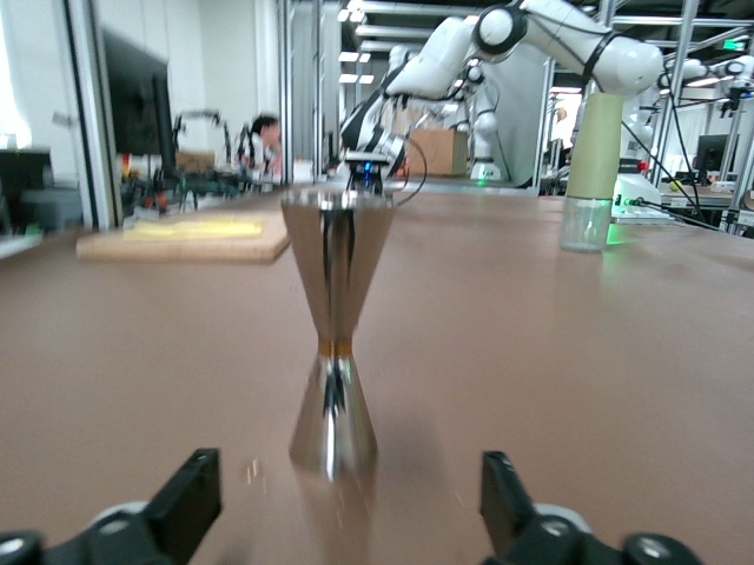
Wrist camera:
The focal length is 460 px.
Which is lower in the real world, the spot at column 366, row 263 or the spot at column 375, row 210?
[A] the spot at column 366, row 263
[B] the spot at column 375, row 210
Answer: [A]
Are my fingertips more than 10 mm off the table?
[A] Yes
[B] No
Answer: [A]
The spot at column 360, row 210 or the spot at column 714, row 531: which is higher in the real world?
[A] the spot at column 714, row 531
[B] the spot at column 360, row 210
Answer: [B]
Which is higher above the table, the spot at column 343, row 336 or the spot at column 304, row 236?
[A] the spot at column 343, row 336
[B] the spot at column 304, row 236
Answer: [B]
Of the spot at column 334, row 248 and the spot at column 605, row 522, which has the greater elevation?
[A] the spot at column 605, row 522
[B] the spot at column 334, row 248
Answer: [B]
